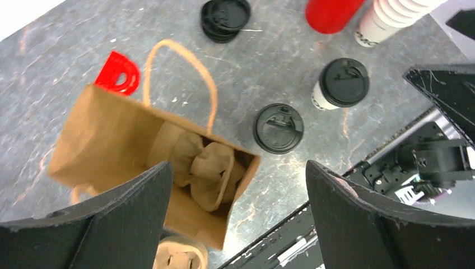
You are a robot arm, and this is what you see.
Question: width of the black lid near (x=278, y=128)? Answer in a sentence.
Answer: I'd put it at 3.4 inches.

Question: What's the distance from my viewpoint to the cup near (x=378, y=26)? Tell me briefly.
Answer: Somewhere near 18.4 inches.

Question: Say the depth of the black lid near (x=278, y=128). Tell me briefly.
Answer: 16.4 inches, roughly.

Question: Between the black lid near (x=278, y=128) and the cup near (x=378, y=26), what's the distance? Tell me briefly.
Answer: 11.4 inches

